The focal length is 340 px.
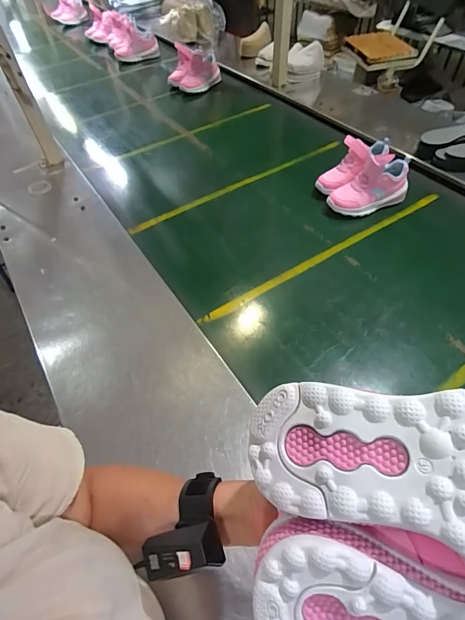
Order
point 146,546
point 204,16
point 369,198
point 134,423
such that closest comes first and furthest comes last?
point 146,546 → point 134,423 → point 369,198 → point 204,16

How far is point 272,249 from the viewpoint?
801 mm

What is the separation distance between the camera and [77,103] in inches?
51.14

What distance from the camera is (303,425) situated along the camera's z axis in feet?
0.685

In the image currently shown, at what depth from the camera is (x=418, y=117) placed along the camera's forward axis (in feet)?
5.896

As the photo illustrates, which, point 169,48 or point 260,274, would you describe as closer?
point 260,274

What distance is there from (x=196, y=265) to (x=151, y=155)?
1.466 ft

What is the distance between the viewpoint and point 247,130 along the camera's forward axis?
3.819ft

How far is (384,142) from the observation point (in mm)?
842

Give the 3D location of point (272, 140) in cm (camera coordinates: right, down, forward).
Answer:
(13.3, -56.8, 114.8)

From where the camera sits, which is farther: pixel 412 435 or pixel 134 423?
pixel 134 423

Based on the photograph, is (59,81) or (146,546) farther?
(59,81)

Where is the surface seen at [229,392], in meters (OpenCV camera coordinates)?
(-0.005, 0.133, 0.546)

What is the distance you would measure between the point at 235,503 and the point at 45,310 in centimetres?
57.6

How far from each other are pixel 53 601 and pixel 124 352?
427 millimetres

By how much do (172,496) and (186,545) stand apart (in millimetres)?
68

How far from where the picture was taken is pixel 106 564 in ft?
0.832

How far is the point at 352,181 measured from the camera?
798 mm

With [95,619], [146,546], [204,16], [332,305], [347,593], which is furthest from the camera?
[204,16]

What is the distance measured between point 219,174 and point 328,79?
1.513 metres

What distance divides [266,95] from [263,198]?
2.013ft

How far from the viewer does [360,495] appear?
183 mm

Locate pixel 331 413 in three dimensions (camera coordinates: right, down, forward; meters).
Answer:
(0.059, 0.062, 0.203)
